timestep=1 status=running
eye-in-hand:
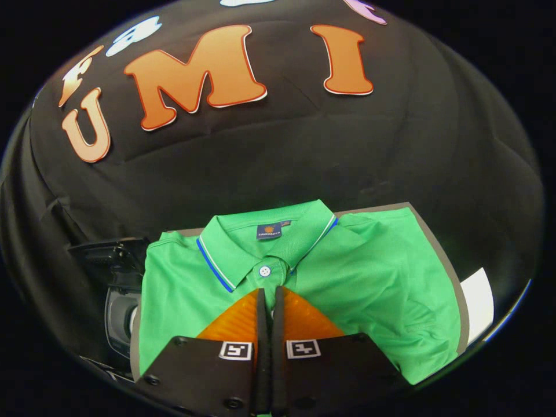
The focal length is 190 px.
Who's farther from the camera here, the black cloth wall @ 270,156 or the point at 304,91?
the black cloth wall @ 270,156
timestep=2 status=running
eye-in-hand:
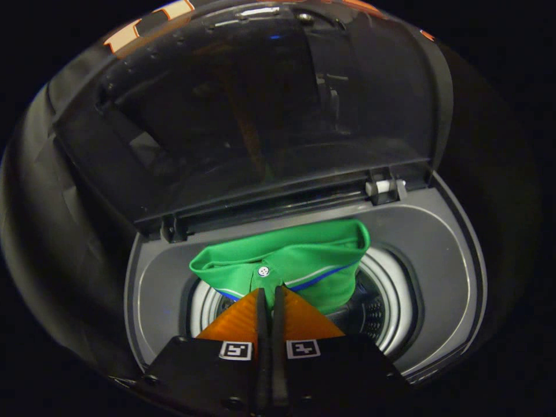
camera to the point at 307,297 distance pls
approx. 0.144m
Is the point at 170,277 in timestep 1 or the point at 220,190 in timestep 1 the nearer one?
the point at 170,277 in timestep 1
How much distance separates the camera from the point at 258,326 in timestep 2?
approx. 0.082m
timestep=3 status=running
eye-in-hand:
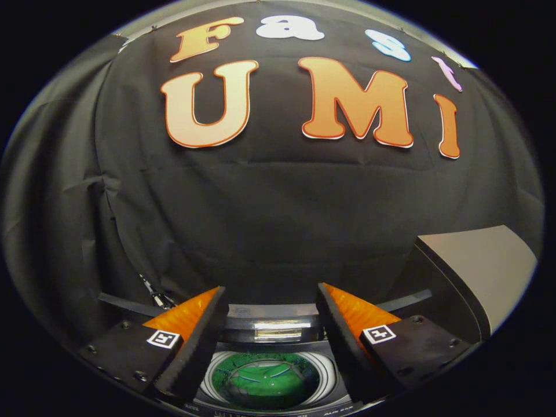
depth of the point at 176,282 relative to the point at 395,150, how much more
approx. 0.185m
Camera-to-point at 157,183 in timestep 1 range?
approx. 0.571m
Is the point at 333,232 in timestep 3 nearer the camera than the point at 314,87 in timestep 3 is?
no
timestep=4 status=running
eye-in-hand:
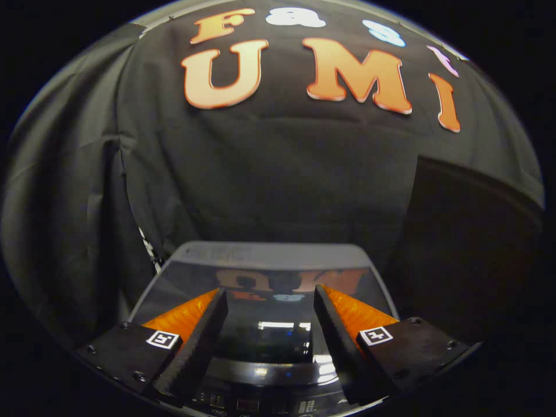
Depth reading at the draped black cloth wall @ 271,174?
approx. 0.599m
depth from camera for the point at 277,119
approx. 0.533m
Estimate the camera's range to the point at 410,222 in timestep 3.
approx. 0.585m
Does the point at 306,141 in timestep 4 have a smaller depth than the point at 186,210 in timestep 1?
yes
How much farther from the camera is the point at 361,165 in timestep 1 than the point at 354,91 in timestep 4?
0.148m
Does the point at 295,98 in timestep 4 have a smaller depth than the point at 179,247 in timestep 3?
yes
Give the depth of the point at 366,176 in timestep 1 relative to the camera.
approx. 0.643m
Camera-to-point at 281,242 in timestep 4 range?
approx. 0.672m
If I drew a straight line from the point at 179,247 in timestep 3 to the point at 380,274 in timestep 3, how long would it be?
approx. 0.836m
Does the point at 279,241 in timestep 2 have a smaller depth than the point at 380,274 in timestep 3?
yes
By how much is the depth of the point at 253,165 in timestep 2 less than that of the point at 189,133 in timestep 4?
0.379m
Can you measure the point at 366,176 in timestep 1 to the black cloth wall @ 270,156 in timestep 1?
approx. 0.371m
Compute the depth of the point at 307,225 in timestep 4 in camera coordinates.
approx. 0.643m
